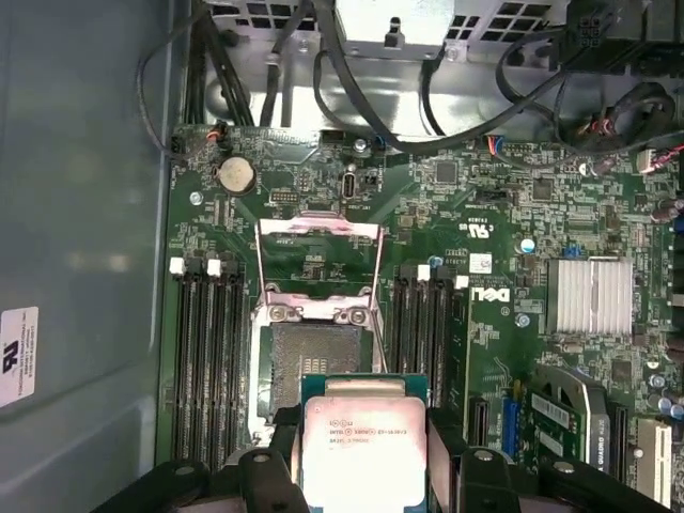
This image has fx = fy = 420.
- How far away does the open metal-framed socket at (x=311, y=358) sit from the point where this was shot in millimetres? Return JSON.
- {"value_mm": 245}
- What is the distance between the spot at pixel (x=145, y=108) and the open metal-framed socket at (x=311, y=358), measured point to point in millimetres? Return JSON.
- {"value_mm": 159}
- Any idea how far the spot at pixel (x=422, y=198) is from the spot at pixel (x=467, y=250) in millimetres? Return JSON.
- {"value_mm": 41}
